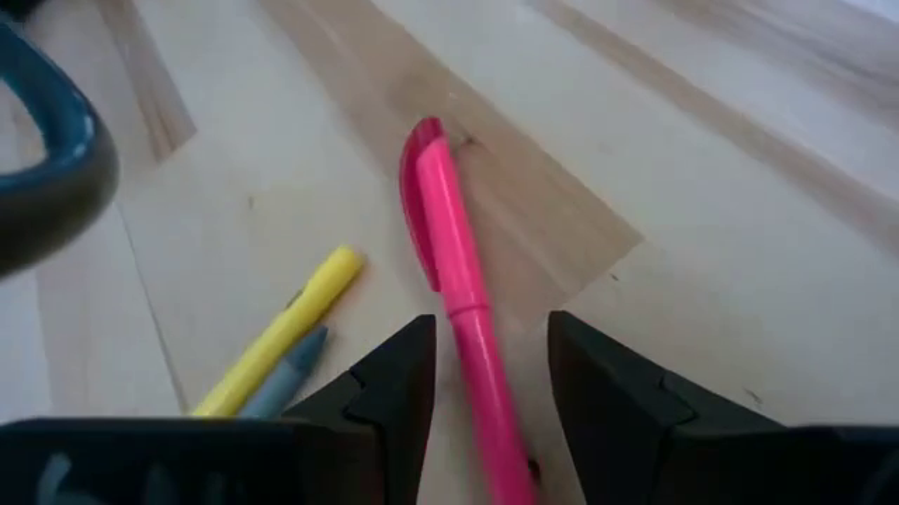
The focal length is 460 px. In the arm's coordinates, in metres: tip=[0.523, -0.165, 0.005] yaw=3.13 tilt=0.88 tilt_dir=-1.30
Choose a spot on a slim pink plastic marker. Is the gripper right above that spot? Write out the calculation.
Slim pink plastic marker: at (454, 293)
Going straight down, the gripper lands at: (494, 336)
Gap right in the image ≈ -0.009 m
Gap up in the image ≈ 0.010 m
Image right, in the arm's axes = (cos(yaw), sin(yaw)) = (cos(3.13), sin(3.13)) = (-1.000, 0.012)
Image up, in the arm's axes = (-sin(yaw), cos(yaw)) = (-0.012, -1.000)
Move = gap right × image right + gap up × image up = -0.009 × (-1.000, 0.012) + 0.010 × (-0.012, -1.000) = (0.009, -0.010) m
Target = tip + move = (0.523, -0.165) + (0.009, -0.010) = (0.532, -0.175) m
Length of the move = √(0.009² + (-0.010)²) = 0.013 m
Lined up (within 0.02 m)? 0.013 < 0.02, so yes
